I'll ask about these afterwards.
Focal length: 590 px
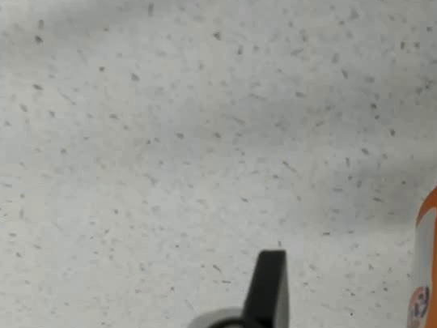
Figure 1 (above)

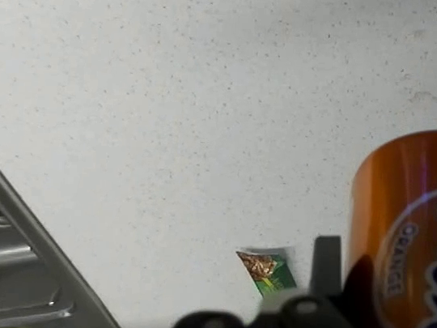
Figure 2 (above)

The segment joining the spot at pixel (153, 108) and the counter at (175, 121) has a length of 25 mm.
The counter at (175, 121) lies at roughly 636 mm from the camera.
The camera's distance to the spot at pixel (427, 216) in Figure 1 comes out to 178 mm.
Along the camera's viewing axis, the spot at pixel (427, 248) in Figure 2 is 136 mm out.
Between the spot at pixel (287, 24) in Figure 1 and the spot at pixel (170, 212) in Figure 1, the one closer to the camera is the spot at pixel (287, 24) in Figure 1.
